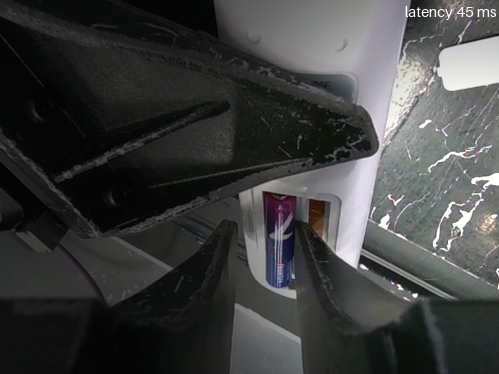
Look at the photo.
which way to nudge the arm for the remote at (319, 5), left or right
right
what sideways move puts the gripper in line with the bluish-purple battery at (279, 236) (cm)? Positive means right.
+0.4
